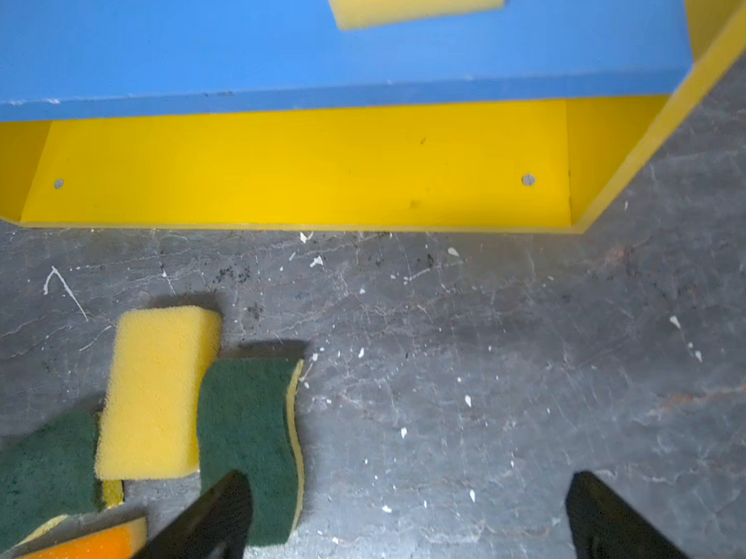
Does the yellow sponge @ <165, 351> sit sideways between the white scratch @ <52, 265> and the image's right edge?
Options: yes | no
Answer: yes
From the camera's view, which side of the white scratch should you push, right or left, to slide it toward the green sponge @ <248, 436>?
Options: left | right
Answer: left
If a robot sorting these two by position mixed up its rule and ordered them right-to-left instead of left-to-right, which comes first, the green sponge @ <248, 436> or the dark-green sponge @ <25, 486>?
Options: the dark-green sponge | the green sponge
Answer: the green sponge
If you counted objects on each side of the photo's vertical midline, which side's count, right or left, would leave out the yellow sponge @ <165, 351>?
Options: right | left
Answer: right
